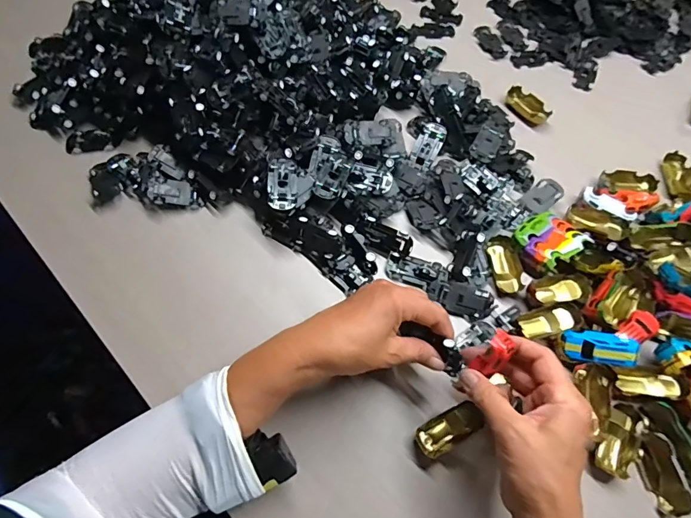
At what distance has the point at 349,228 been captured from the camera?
452 millimetres

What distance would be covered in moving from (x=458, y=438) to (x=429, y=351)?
0.094 metres

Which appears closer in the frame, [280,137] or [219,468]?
[219,468]

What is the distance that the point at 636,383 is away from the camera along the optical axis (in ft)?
1.418

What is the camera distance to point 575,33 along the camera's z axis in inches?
25.57

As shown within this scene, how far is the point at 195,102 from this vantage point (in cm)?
46.9

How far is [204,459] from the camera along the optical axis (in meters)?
0.317

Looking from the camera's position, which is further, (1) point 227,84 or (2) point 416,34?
(2) point 416,34

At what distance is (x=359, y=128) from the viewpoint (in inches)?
20.29

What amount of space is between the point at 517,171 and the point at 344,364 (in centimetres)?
34.4

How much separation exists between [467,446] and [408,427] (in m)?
0.055

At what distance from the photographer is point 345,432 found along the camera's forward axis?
400mm

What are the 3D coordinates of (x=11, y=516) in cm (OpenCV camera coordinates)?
(-19.9, 15.3, 24.0)

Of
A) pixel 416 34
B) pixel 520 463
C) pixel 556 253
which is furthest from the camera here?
pixel 416 34

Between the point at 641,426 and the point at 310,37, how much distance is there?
57.0 centimetres

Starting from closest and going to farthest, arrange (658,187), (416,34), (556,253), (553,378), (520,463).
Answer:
(520,463), (553,378), (556,253), (658,187), (416,34)

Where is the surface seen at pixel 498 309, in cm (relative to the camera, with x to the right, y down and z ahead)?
(15.9, 5.3, 44.9)

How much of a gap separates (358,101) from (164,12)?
9.66 inches

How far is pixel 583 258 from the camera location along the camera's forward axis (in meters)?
0.474

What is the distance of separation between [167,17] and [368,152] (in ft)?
0.904

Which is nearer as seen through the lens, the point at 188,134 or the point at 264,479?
the point at 264,479

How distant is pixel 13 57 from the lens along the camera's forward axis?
747mm

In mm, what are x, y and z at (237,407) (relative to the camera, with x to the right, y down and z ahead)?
(-84, 114, 322)
